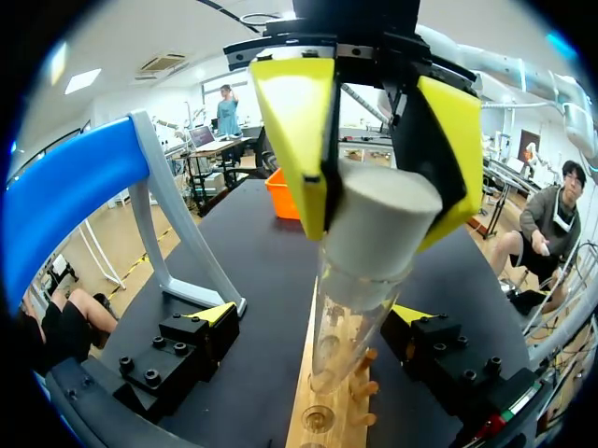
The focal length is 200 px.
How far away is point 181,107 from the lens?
12.841ft

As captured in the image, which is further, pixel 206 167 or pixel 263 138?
pixel 206 167

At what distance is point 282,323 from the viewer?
24.0cm

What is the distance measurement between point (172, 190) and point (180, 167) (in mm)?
4690

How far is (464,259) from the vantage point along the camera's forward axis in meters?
0.323

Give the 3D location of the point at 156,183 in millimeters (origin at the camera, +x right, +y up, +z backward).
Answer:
(-147, 48, -146)

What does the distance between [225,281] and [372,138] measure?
76.24 inches

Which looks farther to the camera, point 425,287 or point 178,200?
point 425,287

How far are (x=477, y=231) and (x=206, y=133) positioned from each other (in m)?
3.302

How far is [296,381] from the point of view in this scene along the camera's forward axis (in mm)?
174

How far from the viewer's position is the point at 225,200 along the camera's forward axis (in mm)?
549

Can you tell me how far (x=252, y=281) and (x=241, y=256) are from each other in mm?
68

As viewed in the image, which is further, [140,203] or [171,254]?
[171,254]

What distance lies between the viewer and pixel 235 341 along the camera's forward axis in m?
0.212

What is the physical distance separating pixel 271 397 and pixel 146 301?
0.868 ft

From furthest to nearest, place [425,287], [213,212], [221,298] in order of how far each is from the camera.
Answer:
[213,212] → [425,287] → [221,298]

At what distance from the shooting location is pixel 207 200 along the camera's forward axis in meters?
2.129

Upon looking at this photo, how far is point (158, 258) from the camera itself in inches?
9.18

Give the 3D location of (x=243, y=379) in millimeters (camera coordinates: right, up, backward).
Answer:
(-74, -166, -171)

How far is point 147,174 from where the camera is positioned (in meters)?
0.137

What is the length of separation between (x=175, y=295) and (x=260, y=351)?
0.177m

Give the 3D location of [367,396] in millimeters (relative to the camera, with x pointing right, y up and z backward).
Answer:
(58, -160, -139)

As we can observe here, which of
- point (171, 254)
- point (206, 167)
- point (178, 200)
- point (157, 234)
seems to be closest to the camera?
point (178, 200)
